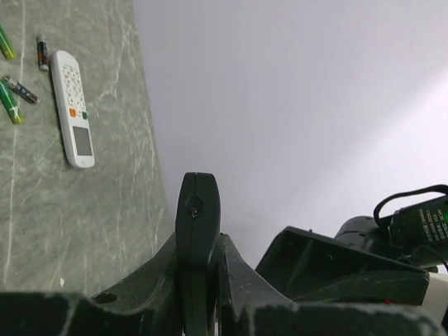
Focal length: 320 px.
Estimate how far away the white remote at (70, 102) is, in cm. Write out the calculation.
Physical size ≈ 14.3 cm
Edge pixels: (61, 50), (82, 167)
Apparent size = sqrt((82 - 61)^2 + (167 - 50)^2) = 119 px
Depth = focal length * physical size / apparent size = 320 * 14.3 / 119 = 38.5 cm
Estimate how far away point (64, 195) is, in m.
0.395
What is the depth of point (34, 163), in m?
0.351
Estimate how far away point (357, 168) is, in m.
0.750
